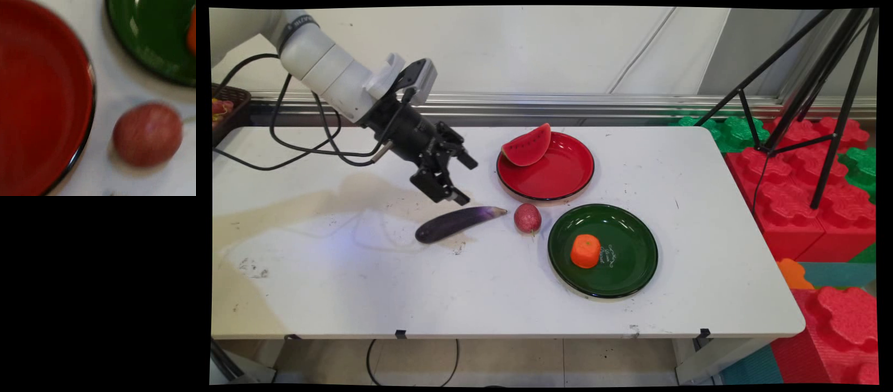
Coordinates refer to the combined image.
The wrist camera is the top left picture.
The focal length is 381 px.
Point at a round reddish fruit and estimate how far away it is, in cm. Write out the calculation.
Location: (147, 134)
Edge pixels: (112, 135), (183, 135)
Apparent size = 183 - 112 = 71 px
True size ≈ 6.5 cm
Distance = focal length * true size / apparent size = 381 * 6.5 / 71 = 34.9 cm
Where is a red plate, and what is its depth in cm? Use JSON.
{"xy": [16, 102], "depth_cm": 39.8}
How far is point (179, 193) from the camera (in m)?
0.37
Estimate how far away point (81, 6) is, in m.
0.45
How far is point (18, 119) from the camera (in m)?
0.39
